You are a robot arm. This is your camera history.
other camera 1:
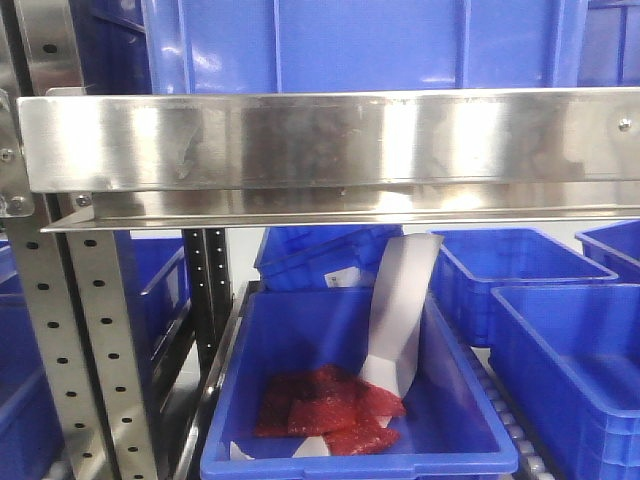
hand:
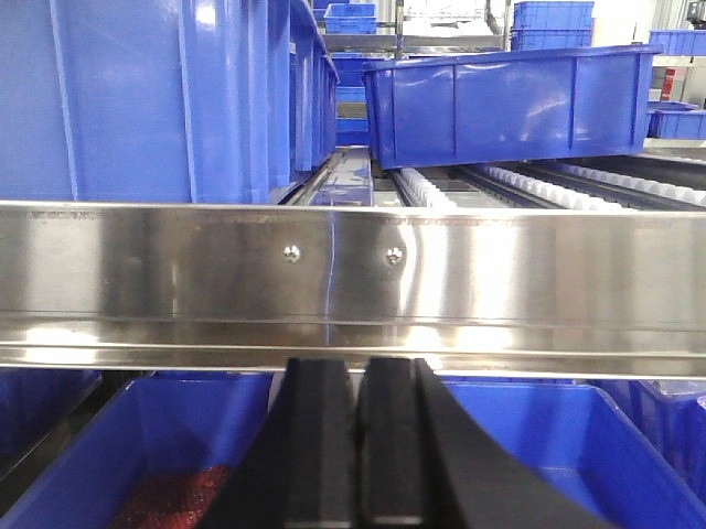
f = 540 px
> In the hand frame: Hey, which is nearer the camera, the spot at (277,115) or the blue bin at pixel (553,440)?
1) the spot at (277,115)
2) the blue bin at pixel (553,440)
1
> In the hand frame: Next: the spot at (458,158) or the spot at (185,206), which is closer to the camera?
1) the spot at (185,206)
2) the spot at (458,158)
1
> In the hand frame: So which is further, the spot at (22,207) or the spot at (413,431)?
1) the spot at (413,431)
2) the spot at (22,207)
2
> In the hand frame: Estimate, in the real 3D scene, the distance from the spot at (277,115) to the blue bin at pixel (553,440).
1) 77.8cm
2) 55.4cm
1
